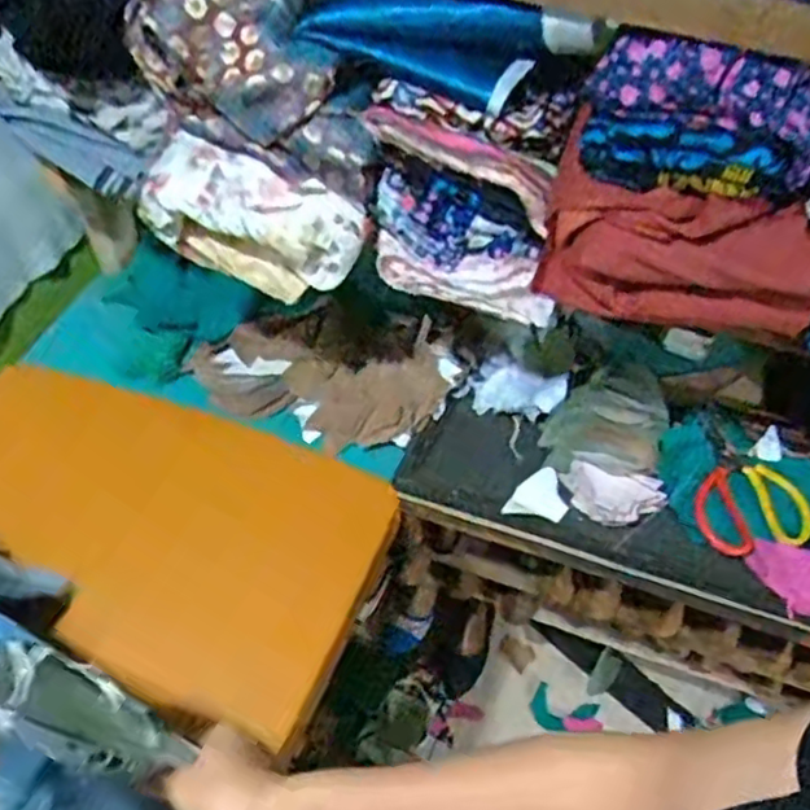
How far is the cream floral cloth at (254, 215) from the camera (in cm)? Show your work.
Opposite edges: (146, 172), (355, 265)
True size: about 21.3 cm
Size in the image = sqrt((355 - 146)^2 + (265 - 172)^2) = 229 px
Focal length: about 800 px
Distance from the camera = focal length * true size / size in the image = 800 * 21.3 / 229 = 74.4 cm
